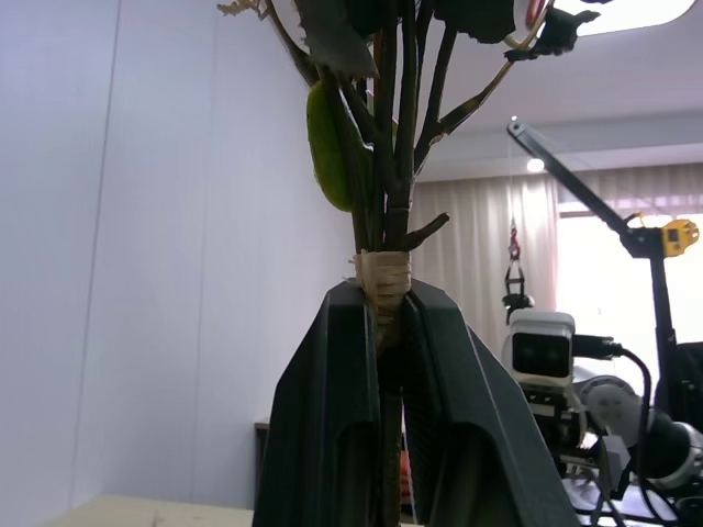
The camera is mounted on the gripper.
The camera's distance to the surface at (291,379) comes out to 0.067 m.
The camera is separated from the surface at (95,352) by 0.860 m.
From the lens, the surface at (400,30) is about 0.086 m away.
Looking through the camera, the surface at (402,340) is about 0.083 m away.
